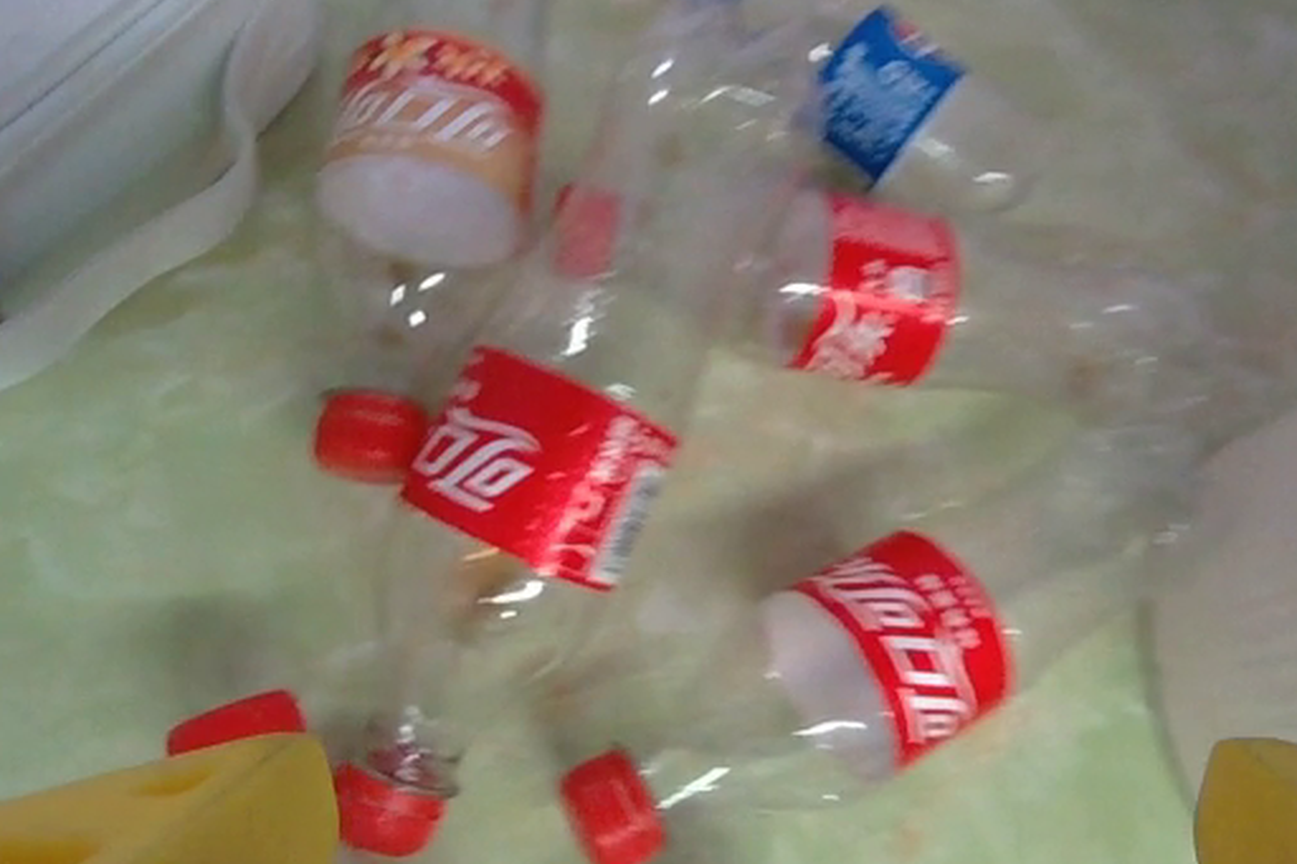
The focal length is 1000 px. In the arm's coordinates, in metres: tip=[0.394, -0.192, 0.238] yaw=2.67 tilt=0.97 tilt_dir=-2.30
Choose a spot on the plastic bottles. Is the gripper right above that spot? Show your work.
Plastic bottles: at (545, 472)
Spot straight below the gripper: (491, 805)
Gap right in the image: about -0.005 m (as if seen from straight overhead; perspective puts the point's pixel right of the landing spot)
Gap up in the image: about 0.074 m
Image right, in the arm's axes = (cos(yaw), sin(yaw)) = (cos(2.67), sin(2.67)) = (-0.891, 0.454)
Image up, in the arm's axes = (-sin(yaw), cos(yaw)) = (-0.454, -0.891)
Move = gap right * image right + gap up * image up = -0.005 * (-0.891, 0.454) + 0.074 * (-0.454, -0.891) = (-0.029, -0.068) m
New position = tip + move = (0.394, -0.192) + (-0.029, -0.068) = (0.365, -0.260) m
Length of the move = sqrt((-0.029)^2 + (-0.068)^2) = 0.074 m
Lined up (within 0.02 m)? 0.074 >= 0.02, so no
